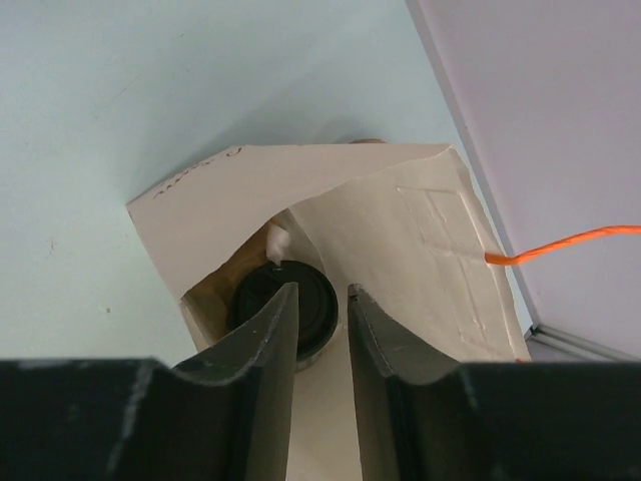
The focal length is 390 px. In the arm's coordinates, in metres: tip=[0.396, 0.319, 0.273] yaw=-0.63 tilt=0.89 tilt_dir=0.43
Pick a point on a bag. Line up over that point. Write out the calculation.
Bag: at (421, 242)
Going straight down, the gripper lands at: (184, 229)
Offset right in the picture ~ 0.096 m
Offset up in the picture ~ 0.004 m
Picture right, in the arm's axes = (cos(yaw), sin(yaw)) = (cos(-0.63), sin(-0.63)) = (0.808, -0.589)
Picture up, in the arm's axes = (-sin(yaw), cos(yaw)) = (0.589, 0.808)
Move = offset right * picture right + offset up * picture up = 0.096 * (0.808, -0.589) + 0.004 * (0.589, 0.808) = (0.080, -0.053) m
Target = tip + move = (0.396, 0.319) + (0.080, -0.053) = (0.476, 0.266) m
Length of the move = sqrt(0.080**2 + (-0.053)**2) = 0.096 m
Lined up to begin with (within 0.02 m)? 0.096 >= 0.02, so no
